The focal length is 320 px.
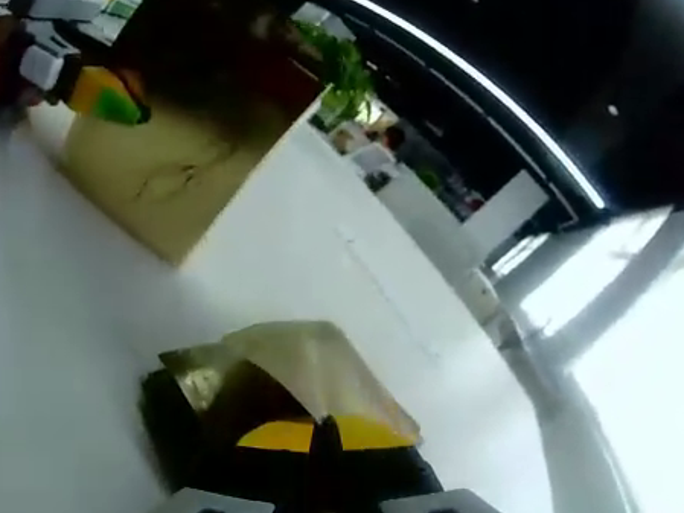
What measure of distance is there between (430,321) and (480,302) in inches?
95.59

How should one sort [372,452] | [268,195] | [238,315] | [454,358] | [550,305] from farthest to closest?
1. [550,305]
2. [454,358]
3. [268,195]
4. [238,315]
5. [372,452]

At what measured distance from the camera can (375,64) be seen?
15.650 ft

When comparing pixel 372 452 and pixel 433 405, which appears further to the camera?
pixel 433 405

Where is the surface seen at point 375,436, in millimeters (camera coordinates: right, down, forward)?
(12, 58, 94)

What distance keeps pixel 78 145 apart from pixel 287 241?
24.5cm

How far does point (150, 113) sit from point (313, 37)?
30.66 inches

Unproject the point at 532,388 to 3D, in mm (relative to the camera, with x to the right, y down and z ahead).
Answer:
(1037, 694, 1419)

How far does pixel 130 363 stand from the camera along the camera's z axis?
13.2cm

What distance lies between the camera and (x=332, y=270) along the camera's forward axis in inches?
15.94

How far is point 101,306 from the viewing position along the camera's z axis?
0.14 m

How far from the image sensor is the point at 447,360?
50.2 cm

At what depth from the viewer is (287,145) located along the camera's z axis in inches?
26.60

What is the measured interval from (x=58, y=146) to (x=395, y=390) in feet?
1.26

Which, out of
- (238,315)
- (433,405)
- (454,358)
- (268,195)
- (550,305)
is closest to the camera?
(238,315)

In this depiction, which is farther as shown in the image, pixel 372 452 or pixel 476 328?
pixel 476 328

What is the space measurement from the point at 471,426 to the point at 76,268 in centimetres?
48.7

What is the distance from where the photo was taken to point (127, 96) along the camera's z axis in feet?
0.44

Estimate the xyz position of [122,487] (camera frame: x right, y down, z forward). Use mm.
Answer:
(-90, 97, 85)

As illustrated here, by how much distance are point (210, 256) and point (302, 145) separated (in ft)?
2.07

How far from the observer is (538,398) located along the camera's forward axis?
4.663 feet

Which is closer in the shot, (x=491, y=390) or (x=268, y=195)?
(x=268, y=195)

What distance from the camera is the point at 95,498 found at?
0.236 feet
